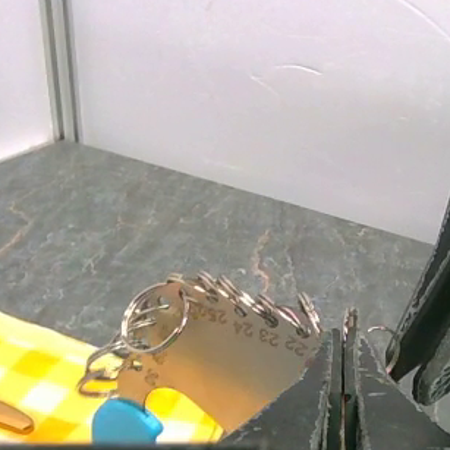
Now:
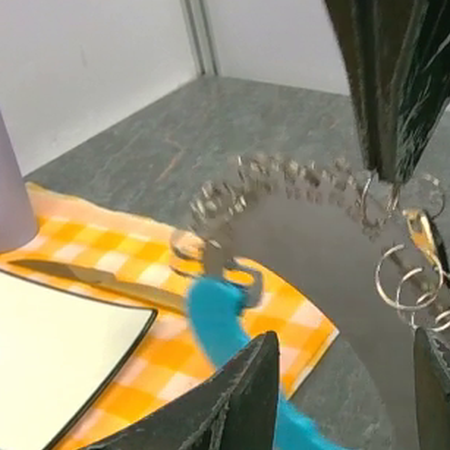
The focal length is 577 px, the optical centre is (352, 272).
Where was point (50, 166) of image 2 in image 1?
out of view
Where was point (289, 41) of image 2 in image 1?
[164, 120]
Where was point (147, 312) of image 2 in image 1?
out of view
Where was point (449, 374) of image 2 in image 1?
on the gripper
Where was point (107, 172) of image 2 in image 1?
out of view
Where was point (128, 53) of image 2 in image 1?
out of view
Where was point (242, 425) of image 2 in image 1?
on the gripper
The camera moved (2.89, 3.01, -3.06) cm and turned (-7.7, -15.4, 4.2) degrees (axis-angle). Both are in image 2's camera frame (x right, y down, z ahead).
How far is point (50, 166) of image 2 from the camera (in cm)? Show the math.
Same point in image 1: out of view, so can't triangulate
Depth ≈ 70.0 cm
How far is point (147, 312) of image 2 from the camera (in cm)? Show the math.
Same point in image 1: out of view, so can't triangulate
Depth ≈ 44.7 cm
